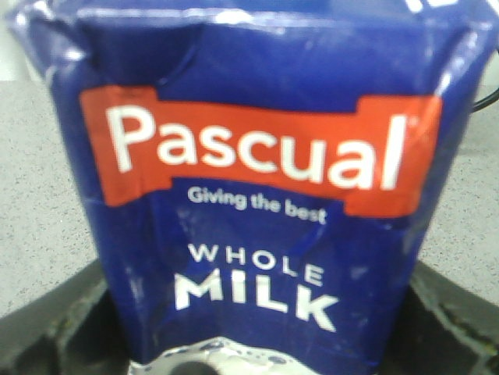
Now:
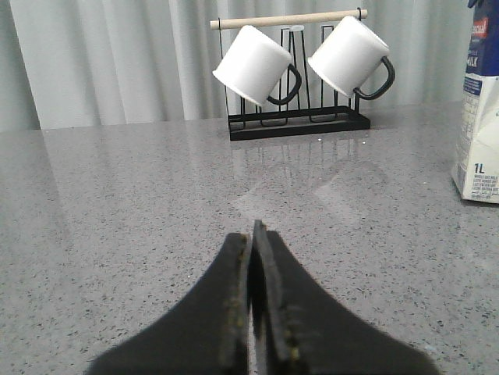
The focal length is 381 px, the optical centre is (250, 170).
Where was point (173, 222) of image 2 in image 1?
out of view
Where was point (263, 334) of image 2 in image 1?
on the gripper
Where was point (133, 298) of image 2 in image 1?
out of view
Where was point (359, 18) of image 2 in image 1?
out of view
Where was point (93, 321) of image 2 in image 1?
out of view
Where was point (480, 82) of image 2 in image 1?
out of view
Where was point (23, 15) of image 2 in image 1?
out of view
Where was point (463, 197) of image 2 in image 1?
out of view
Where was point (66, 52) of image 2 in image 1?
out of view
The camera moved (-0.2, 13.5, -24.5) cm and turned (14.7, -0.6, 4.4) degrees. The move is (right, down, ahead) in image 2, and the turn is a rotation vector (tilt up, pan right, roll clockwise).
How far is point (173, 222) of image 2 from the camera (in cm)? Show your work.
Same point in image 1: out of view, so can't triangulate
Estimated depth ≈ 36.4 cm
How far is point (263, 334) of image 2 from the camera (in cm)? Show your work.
Same point in image 1: it moves with the camera, so can't triangulate
Estimated depth ≈ 8.8 cm
